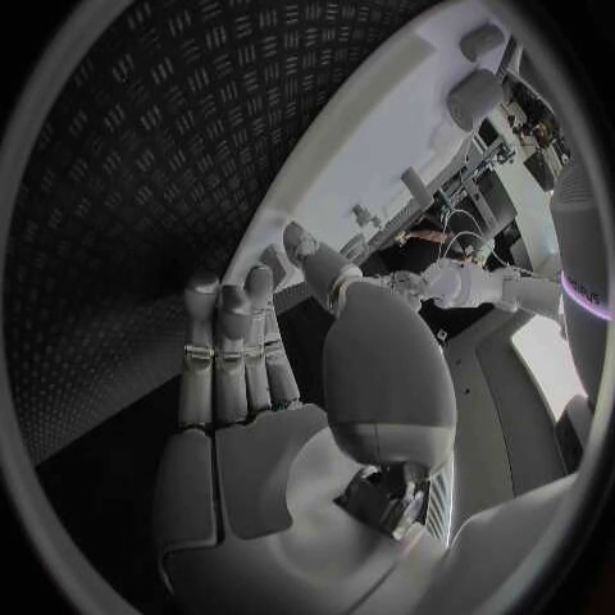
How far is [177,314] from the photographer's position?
0.115 meters

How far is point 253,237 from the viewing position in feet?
0.344

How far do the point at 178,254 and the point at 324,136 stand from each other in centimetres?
8.9

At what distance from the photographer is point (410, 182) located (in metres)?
0.134

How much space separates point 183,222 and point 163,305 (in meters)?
0.058

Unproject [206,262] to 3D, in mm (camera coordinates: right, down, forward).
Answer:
(-62, -23, 100)

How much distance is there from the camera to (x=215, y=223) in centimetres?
8.3

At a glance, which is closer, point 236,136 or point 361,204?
point 236,136

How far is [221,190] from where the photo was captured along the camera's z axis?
70 millimetres

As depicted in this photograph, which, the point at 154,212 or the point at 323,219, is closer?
the point at 154,212

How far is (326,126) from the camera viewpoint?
0.063 meters

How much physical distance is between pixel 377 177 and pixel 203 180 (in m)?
0.119

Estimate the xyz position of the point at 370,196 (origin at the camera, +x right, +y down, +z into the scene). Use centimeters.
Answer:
(6.2, -8.0, 13.8)

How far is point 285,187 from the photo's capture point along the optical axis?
0.084m

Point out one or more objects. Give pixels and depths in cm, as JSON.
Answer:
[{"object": "board", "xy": [372, 142], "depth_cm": 7.4}]

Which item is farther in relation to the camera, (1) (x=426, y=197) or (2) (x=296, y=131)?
(1) (x=426, y=197)

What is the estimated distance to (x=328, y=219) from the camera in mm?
121

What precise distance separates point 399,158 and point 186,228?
0.152m
